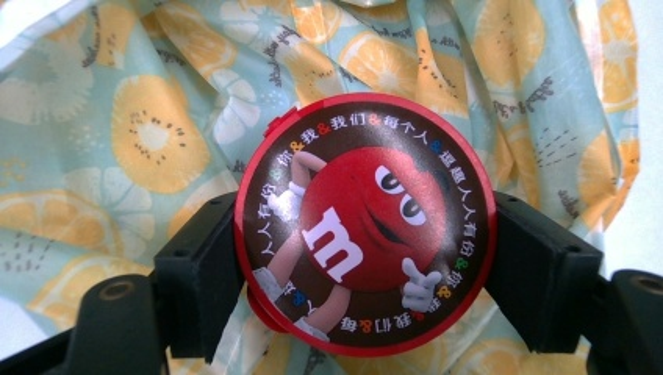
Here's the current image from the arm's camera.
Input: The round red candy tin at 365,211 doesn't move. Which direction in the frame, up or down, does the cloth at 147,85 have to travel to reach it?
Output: down
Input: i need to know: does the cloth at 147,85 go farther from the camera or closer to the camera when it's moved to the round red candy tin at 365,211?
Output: closer
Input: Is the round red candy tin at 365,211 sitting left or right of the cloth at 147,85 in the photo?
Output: right
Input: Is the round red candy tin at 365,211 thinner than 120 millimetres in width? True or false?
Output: true
